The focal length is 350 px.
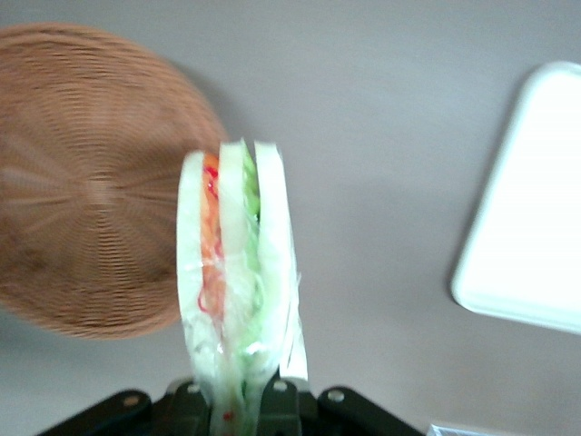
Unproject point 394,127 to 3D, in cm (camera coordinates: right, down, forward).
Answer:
(10.3, -9.7, 35.7)

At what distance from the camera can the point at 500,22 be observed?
1.089 ft

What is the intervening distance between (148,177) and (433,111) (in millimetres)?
296

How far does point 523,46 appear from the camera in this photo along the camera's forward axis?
0.34 m

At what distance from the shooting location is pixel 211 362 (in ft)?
0.38

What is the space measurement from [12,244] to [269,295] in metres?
0.37

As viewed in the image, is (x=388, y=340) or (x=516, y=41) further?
(x=388, y=340)

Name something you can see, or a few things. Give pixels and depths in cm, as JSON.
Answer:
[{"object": "basket", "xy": [82, 190], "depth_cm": 36.1}, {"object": "sandwich", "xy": [237, 272], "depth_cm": 12.5}, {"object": "tray", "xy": [526, 219], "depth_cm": 37.8}]

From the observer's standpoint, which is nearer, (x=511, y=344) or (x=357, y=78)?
(x=357, y=78)

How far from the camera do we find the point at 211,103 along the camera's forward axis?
0.35 meters

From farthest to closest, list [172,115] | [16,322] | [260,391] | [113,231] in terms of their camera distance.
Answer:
[16,322], [113,231], [172,115], [260,391]

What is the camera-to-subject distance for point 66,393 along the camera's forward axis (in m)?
0.44

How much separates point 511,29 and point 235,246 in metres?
0.36

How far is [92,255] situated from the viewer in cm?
37.6

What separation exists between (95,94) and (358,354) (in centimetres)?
40.1

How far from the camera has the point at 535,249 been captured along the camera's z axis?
1.272ft

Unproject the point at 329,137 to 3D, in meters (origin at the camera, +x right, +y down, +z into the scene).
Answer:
(0.037, -0.087, 0.360)

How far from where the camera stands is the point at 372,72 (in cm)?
34.4
